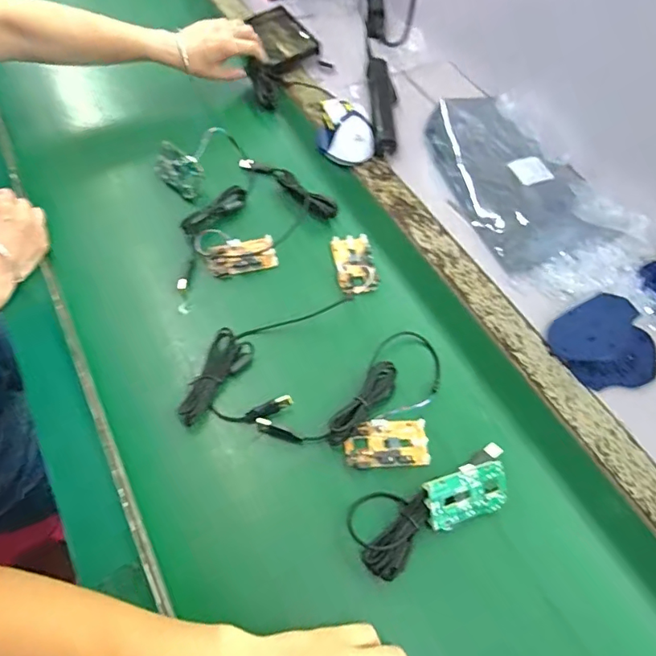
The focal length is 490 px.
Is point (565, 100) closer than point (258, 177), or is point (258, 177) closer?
point (258, 177)

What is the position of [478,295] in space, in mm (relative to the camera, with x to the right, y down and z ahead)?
(181, -39, 588)

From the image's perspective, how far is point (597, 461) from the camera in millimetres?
488

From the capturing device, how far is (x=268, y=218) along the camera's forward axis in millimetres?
635

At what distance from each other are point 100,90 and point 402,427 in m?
0.67

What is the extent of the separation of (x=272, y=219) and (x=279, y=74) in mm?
317

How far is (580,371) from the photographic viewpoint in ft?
1.75

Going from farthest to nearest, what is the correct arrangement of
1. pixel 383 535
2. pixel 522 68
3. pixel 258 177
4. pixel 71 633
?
1. pixel 522 68
2. pixel 258 177
3. pixel 383 535
4. pixel 71 633

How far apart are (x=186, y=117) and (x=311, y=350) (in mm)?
462

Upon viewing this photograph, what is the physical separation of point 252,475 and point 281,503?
0.126 feet

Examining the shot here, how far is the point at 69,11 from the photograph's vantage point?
646mm

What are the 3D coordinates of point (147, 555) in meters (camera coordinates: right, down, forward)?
(-0.156, 0.197, 0.422)

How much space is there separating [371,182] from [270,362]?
31.0 centimetres

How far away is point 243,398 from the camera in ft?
1.66

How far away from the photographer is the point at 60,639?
31.8cm

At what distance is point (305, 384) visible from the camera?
1.683 feet

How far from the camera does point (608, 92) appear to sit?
0.88 metres

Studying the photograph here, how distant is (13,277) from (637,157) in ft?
3.38

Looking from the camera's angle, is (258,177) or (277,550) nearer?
(277,550)

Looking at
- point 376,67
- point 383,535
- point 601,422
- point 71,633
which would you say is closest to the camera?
point 71,633

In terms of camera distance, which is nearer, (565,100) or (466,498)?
(466,498)

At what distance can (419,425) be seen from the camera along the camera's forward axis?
48.9 centimetres

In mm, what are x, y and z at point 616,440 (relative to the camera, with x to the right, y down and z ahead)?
(295, 115, 499)
